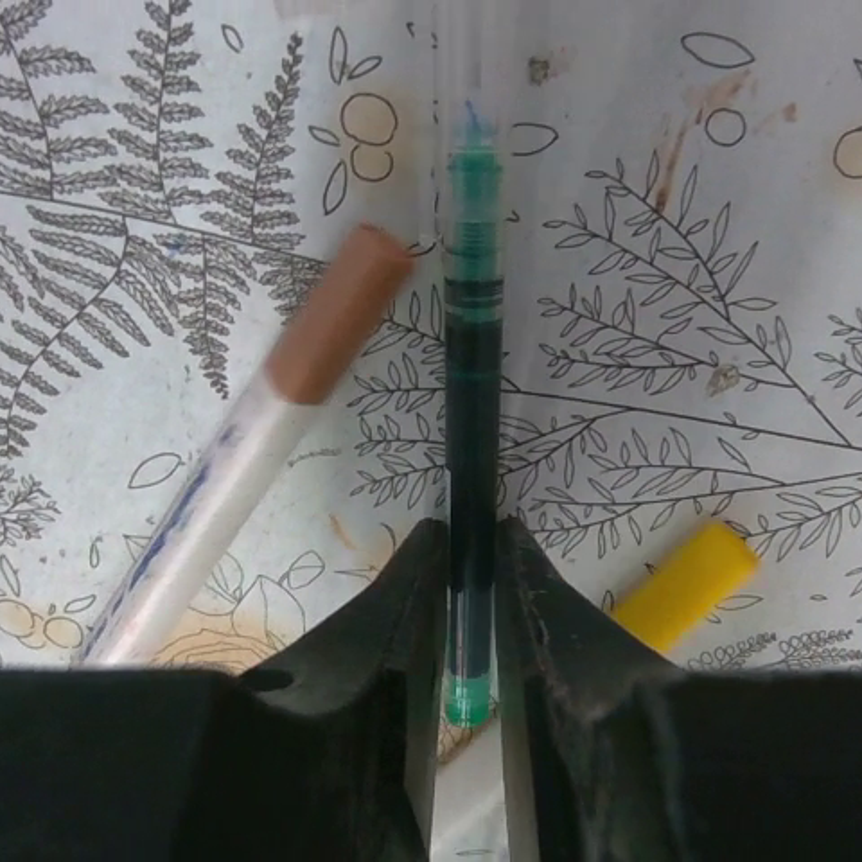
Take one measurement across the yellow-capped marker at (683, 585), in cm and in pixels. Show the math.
Physical size: about 1.3 cm
Edges: (663, 562), (707, 612)
Size in pixels = sqrt((707 - 663)^2 + (612 - 562)^2) = 67 px
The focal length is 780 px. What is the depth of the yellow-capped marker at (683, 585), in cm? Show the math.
Distance from the camera = focal length * physical size / size in pixels = 780 * 1.3 / 67 = 15.1 cm
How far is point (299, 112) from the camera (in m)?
0.12
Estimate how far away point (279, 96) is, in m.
0.12
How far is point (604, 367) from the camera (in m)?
0.14
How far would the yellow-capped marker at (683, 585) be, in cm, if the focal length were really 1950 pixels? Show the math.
Distance from the camera = focal length * physical size / size in pixels = 1950 * 1.3 / 67 = 37.8 cm
